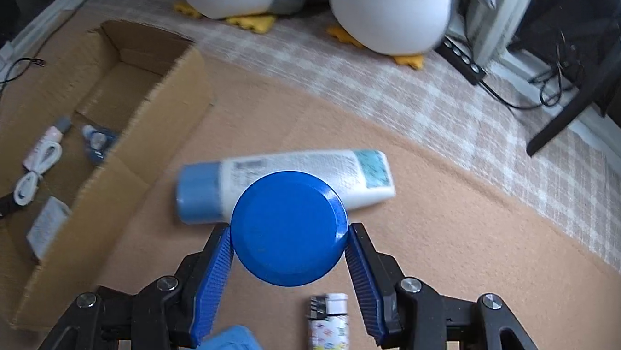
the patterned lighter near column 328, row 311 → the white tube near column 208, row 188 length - 10.7 centimetres
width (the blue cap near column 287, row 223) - 4.7 centimetres
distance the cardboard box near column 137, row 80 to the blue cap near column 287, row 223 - 24.2 centimetres
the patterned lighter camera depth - 15.1 centimetres
